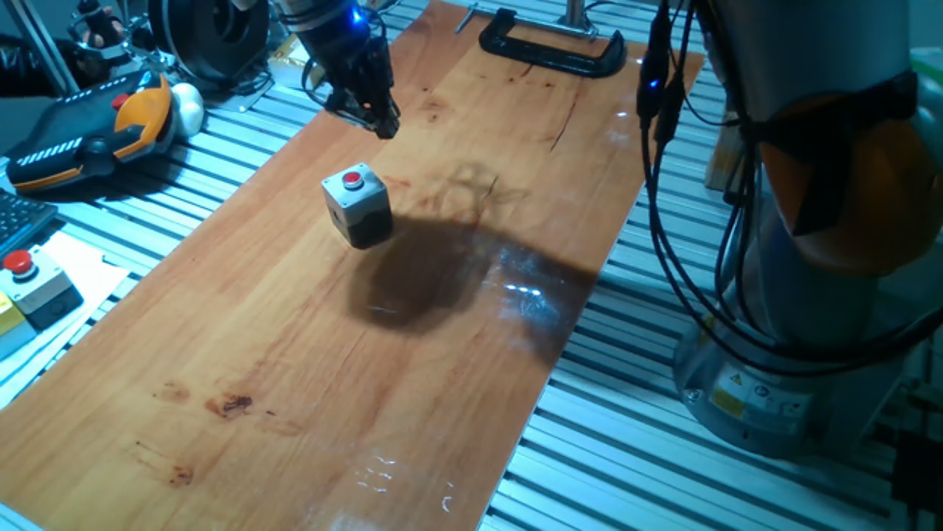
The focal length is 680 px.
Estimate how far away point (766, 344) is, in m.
0.673
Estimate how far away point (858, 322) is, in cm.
64.9
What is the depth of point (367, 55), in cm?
77.7
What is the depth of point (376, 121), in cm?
81.8
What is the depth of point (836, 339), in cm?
65.0
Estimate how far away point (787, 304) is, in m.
0.661
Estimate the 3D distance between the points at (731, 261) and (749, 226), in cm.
4.1
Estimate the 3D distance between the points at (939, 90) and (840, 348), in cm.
24.7
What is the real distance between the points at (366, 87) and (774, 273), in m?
0.484
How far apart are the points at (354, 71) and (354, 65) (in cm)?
0.8
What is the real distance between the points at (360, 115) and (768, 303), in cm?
48.3
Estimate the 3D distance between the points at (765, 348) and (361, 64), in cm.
53.4
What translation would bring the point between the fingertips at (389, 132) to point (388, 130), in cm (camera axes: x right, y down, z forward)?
0.1, 0.2, -2.0
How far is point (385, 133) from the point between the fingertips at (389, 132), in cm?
2.1
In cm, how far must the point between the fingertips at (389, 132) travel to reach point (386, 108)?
3.3
